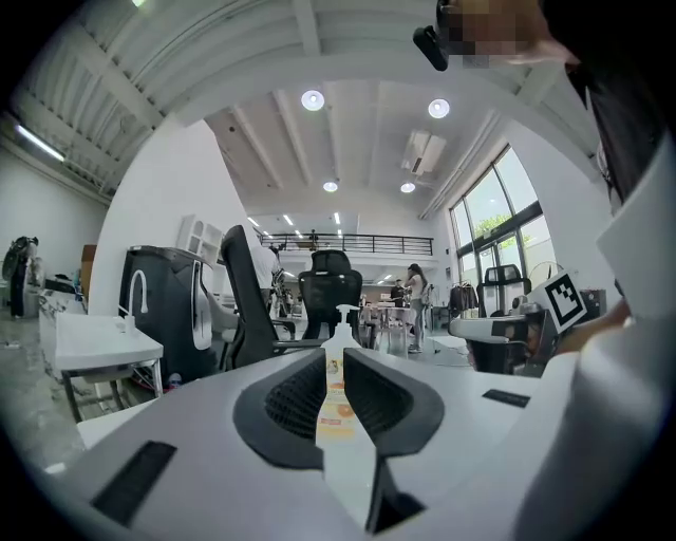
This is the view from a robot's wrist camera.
Relative to the camera, the surface at (449, 200) sits at a depth of 15.7 feet.
For the bottle at (340, 337) versus the surface at (204, 338), closer to the camera is the bottle at (340, 337).
Measured from the camera, the farther of the surface at (395, 171) and the surface at (307, 141) is the surface at (395, 171).
The depth of the surface at (466, 245) is 14.3 feet.
The photo places the surface at (275, 168) at a depth of 19.2 feet.
